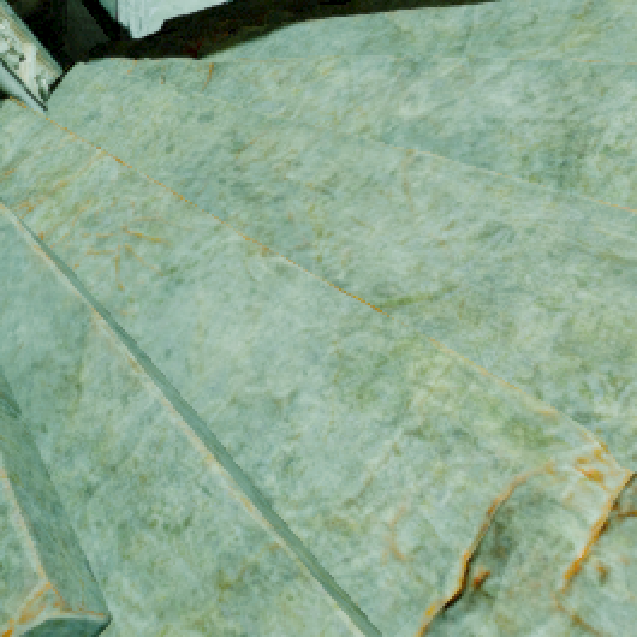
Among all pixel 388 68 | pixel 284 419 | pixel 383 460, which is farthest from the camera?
pixel 388 68

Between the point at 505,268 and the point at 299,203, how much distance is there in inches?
29.6

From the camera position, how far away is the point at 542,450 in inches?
64.4

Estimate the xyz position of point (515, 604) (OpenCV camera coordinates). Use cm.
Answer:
(36, 54, 150)

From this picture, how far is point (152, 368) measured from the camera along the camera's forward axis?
204cm

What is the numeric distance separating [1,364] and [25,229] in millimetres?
530

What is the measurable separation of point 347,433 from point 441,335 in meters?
0.43

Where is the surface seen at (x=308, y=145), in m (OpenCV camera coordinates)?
(-0.05, -0.60, 2.70)

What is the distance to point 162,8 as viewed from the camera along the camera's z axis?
18.7 ft

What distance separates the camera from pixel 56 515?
1.66 metres

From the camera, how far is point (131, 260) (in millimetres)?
2464

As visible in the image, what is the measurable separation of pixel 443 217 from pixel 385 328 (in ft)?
1.68

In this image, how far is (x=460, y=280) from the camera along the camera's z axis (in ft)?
7.10

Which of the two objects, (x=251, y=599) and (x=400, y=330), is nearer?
(x=251, y=599)

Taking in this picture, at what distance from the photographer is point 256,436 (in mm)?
1928

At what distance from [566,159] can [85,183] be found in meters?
1.66

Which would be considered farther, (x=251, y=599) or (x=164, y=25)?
(x=164, y=25)

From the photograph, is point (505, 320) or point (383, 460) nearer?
point (383, 460)

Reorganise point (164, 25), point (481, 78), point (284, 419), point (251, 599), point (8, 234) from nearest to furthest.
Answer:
point (251, 599) → point (284, 419) → point (8, 234) → point (481, 78) → point (164, 25)

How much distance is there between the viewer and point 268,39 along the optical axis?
3.79 meters

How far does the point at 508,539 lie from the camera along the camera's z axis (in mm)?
1574

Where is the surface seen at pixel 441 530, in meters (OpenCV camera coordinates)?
(0.25, 0.44, 1.64)

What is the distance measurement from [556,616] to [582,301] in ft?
2.72
